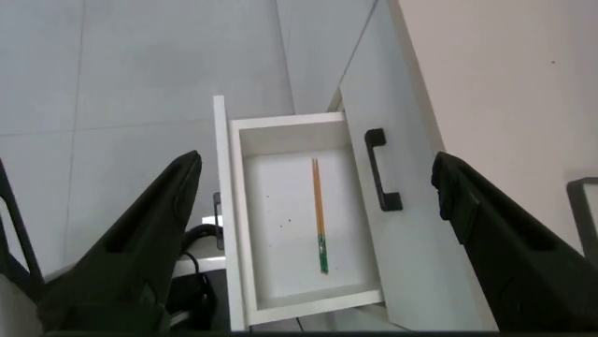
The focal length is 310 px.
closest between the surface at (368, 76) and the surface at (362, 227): the surface at (368, 76)
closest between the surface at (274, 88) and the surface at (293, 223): the surface at (293, 223)
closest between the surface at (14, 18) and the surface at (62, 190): the surface at (62, 190)
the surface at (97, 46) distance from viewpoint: 112.7 centimetres
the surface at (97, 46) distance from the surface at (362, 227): 117.2 centimetres
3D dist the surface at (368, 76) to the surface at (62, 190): 105.3 centimetres
